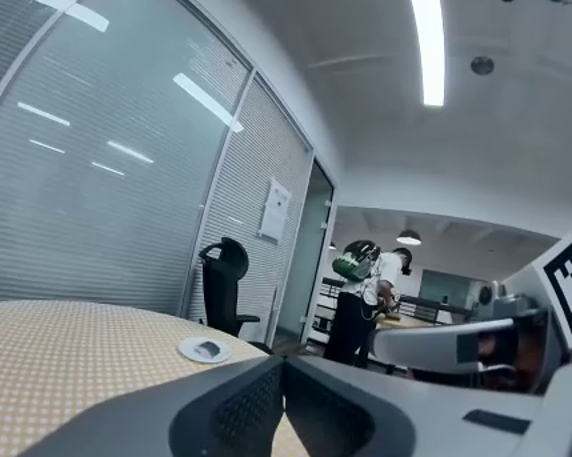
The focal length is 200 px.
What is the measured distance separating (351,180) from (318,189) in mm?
651

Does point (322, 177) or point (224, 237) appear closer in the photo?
point (224, 237)

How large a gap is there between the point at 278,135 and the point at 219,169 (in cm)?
73.8

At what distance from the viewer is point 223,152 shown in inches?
46.53

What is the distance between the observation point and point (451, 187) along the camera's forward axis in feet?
7.52

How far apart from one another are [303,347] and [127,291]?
7.967ft

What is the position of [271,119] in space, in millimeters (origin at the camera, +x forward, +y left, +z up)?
(1564, 111, 887)

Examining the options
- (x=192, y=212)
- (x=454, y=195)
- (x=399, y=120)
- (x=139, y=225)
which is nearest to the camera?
(x=139, y=225)

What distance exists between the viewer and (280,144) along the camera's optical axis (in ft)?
5.59

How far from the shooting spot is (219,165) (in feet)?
3.83

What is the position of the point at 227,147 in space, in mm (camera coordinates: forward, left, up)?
(1210, 358, 514)

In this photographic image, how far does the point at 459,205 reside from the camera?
2.19 metres

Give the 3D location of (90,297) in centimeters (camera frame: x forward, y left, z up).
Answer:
(60.3, 82.6, -26.3)

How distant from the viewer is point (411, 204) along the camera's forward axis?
252.0 cm

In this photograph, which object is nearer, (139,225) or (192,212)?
(139,225)

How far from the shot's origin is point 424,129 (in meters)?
2.62

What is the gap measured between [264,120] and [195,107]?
0.62 meters

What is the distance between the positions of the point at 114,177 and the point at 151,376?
2.602 ft

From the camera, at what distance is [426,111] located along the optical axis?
239.1 centimetres

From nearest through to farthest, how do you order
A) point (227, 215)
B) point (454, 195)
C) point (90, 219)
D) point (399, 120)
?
point (90, 219) → point (227, 215) → point (454, 195) → point (399, 120)

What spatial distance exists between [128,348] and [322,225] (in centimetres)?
272.1

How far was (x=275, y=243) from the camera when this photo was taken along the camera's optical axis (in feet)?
5.79

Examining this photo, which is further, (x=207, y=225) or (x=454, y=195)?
(x=454, y=195)
